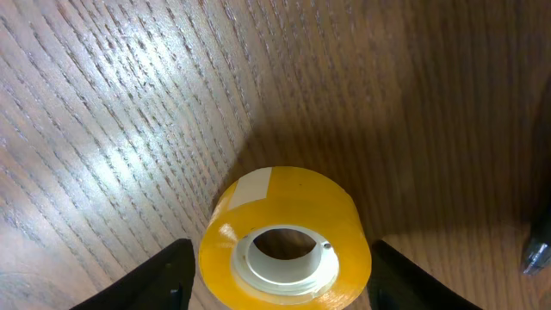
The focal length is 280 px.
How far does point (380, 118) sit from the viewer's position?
8.6 cm

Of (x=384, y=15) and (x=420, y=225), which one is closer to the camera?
(x=384, y=15)

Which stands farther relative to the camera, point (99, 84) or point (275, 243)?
point (275, 243)

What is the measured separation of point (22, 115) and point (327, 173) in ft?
0.327

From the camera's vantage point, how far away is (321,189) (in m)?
0.086

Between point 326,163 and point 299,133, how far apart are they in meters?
0.014

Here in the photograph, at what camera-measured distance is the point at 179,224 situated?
0.106 m

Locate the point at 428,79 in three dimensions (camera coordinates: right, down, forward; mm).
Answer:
(43, -22, 80)

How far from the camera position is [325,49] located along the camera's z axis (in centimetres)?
7.7

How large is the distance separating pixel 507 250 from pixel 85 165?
6.27 inches

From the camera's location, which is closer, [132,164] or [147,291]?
[147,291]

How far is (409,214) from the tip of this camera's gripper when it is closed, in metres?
0.051

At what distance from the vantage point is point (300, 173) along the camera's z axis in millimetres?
90

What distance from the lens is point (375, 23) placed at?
74 mm

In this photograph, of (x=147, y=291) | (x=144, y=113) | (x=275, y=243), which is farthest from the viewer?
(x=275, y=243)

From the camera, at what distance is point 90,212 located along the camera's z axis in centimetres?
10.4

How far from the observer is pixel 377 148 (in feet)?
0.295

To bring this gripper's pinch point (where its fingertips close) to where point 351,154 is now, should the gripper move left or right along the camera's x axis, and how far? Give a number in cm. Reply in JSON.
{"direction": "right", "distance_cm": 2.5}

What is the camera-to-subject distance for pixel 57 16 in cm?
7.5

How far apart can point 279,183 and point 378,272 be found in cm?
4.0

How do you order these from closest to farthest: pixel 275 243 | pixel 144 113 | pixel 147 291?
pixel 147 291 → pixel 144 113 → pixel 275 243

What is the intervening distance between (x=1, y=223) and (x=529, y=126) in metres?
0.190

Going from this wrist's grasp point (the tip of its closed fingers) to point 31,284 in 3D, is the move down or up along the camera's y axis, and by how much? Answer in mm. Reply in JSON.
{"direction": "down", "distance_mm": 23}

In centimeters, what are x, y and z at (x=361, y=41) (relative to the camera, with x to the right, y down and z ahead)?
(2.3, -3.1, 7.6)

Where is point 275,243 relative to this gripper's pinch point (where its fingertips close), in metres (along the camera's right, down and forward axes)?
(0.000, 0.000, 0.013)

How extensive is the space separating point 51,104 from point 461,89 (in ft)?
0.408

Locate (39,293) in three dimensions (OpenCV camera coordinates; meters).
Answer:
(-0.107, 0.062, 0.125)
